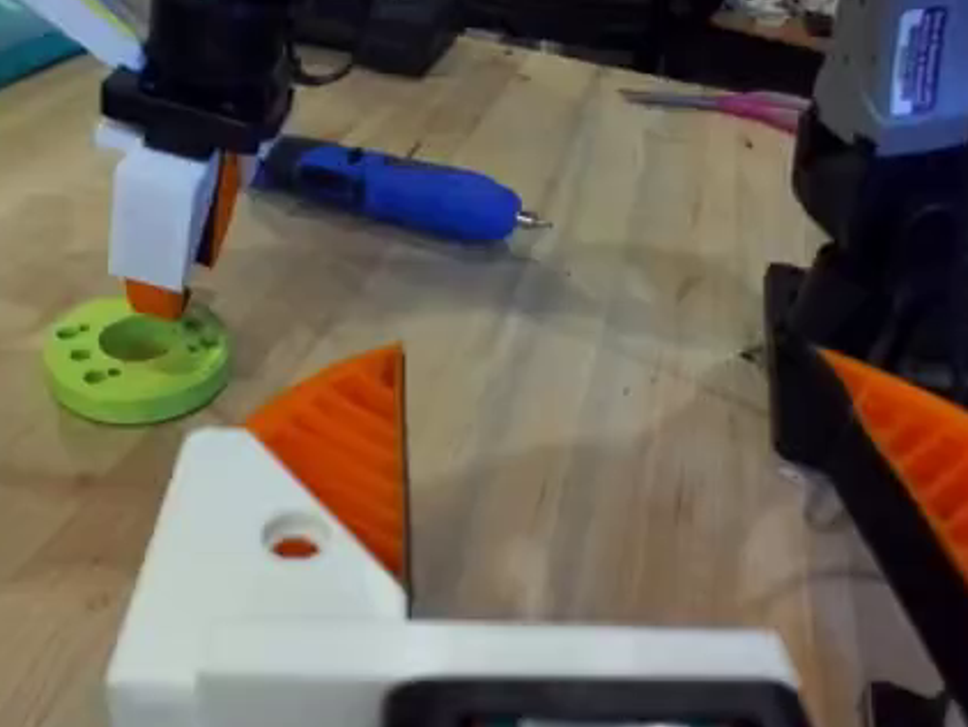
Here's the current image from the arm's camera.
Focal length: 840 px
camera range to the lime-green disc = 40.1 centimetres.
the lime-green disc grip opening = 8.6 centimetres.
